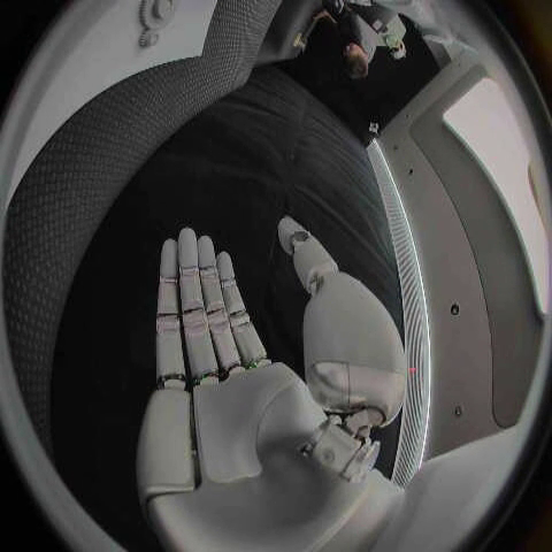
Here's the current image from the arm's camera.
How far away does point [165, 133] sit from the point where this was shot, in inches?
Estimated at 8 inches.
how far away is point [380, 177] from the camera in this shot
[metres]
I'd estimate 2.14 metres.
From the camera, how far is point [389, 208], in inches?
About 73 inches from the camera.
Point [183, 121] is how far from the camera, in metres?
Depth: 0.25 metres.
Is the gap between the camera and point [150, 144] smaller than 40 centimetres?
Yes
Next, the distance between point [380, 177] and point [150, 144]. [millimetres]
It comes to 3126 millimetres.
